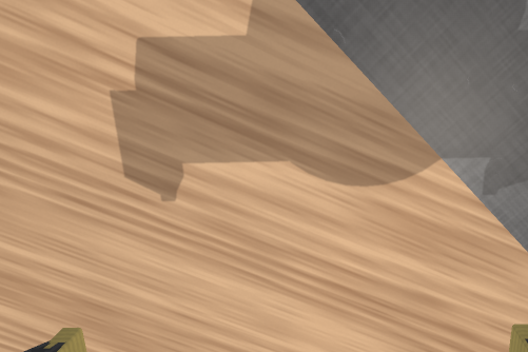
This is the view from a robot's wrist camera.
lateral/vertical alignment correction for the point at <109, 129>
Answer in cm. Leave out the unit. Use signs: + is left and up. 6.9, 4.5
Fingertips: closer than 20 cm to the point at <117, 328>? yes
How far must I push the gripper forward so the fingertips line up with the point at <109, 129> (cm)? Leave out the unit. 5.7
